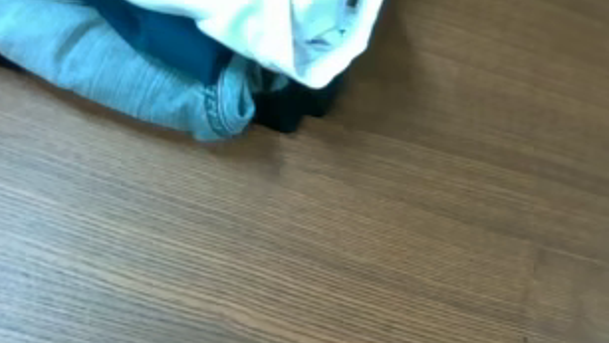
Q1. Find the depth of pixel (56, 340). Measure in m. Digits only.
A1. 0.342

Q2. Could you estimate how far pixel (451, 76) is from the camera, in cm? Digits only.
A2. 41.7

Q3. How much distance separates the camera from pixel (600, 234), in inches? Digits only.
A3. 15.2

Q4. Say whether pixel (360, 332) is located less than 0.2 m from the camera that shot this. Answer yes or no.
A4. no

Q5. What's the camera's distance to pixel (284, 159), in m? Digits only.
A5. 0.387

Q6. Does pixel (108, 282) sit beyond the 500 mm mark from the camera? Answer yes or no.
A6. no

